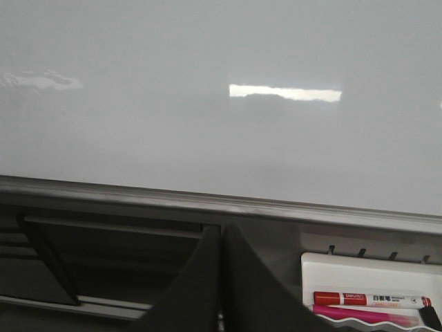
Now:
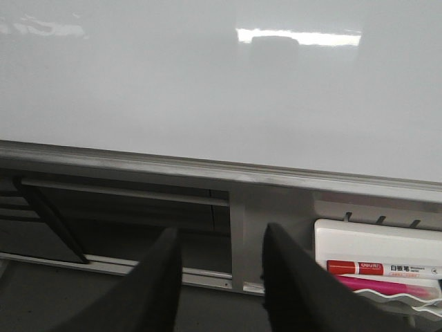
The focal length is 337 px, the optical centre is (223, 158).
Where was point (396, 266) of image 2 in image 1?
[378, 296]
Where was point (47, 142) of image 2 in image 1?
[57, 178]
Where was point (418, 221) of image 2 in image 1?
[396, 253]
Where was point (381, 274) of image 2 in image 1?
[365, 304]
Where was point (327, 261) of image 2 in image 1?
[314, 293]
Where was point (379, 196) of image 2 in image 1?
[355, 225]
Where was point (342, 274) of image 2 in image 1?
[328, 305]
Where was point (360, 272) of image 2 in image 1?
[344, 303]
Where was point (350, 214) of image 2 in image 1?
[333, 247]
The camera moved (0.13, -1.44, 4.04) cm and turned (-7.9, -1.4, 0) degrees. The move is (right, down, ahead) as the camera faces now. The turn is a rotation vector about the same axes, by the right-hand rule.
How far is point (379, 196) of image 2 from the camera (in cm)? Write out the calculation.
Same point in image 1: (355, 225)
Lens distortion: small
With the camera's turn undone = (355, 225) rotated by (7.9, 1.4, 0) degrees = (362, 178)
Shift in y = 178 − 196 = -18 px
Pixels from centre = 178 − 158 = 20 px
Depth = (focal length × move down − pixels from centre × move ahead) ÷ shift = (337 × (-1.44) − 20 × 4.04) ÷ (-18) = (-485.28 − 80.8) ÷ (-18) = -566.08 ÷ (-18) = 31.4 cm
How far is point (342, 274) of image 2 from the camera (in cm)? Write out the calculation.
Same point in image 1: (328, 305)
Lens distortion: small
With the camera's turn undone = (328, 305) rotated by (7.9, 1.4, 0) degrees = (332, 253)
Shift in y = 253 − 274 = -21 px
Pixels from centre = 253 − 158 = 95 px
Depth = (focal length × move down − pixels from centre × move ahead) ÷ shift = (337 × (-1.44) − 95 × 4.04) ÷ (-21) = (-485.28 − 383.8) ÷ (-21) = -869.08 ÷ (-21) = 41.4 cm
